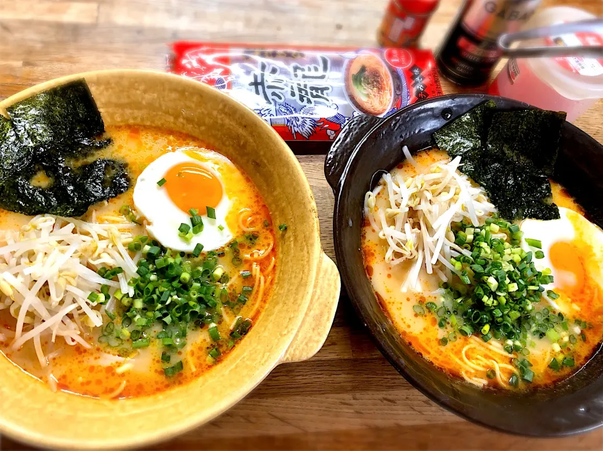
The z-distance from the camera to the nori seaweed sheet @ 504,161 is 13.4in.
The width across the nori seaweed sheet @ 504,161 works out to 2.6in.
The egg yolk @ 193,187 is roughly 1.4in across.
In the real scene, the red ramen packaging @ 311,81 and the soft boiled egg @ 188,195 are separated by 5.1in, point to point.
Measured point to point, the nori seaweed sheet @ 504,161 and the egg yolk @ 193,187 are 8.0in apart.
